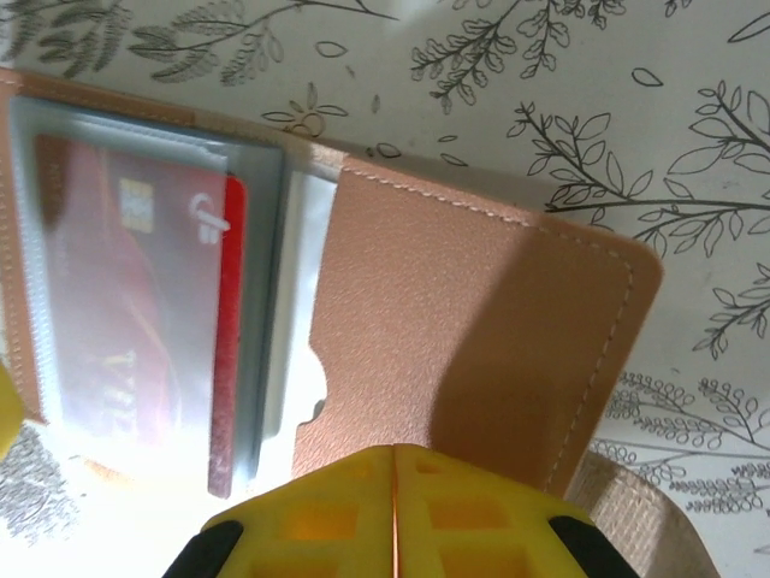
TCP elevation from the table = 1.1 inches.
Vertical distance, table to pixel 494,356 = 0.7 inches.
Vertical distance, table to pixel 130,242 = 0.7 inches.
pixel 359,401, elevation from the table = 0.6 inches.
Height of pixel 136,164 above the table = 0.7 inches.
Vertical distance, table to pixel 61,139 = 0.7 inches.
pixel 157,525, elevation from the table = 0.0 inches.
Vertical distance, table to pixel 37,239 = 0.6 inches.
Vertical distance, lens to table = 4.0 inches.
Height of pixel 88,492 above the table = 0.0 inches.
